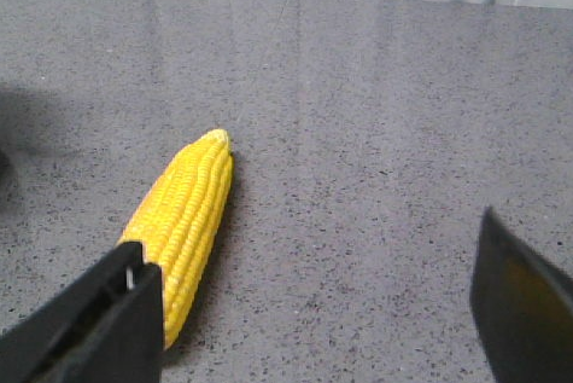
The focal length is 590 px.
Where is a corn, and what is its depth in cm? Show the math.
Location: (176, 220)
Edges: (131, 217), (211, 245)
Size in the image = √((211 − 131)² + (245 − 217)²) = 85 px
Physical size ≈ 4.7 cm
Depth = focal length × physical size / size in the image = 590 × 4.7 / 85 = 32.6 cm
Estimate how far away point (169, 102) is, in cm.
52.5
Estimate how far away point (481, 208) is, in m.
0.415
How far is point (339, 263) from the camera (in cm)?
36.7
